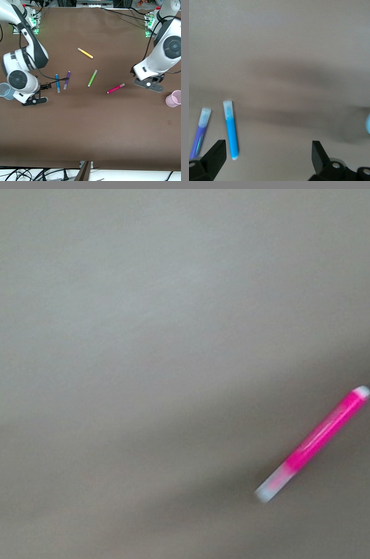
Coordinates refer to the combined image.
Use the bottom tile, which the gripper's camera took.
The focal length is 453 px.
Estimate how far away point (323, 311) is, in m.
0.38
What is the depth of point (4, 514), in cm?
41.8
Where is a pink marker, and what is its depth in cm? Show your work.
Location: (314, 444)
Edges: (259, 499), (367, 387)
Apparent size = √((367 − 259)² + (499 − 387)²) = 156 px
True size ≈ 14.0 cm
Distance from the camera = focal length × true size ÷ apparent size = 453 × 14.0 ÷ 156 = 40.7 cm
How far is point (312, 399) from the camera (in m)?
0.40
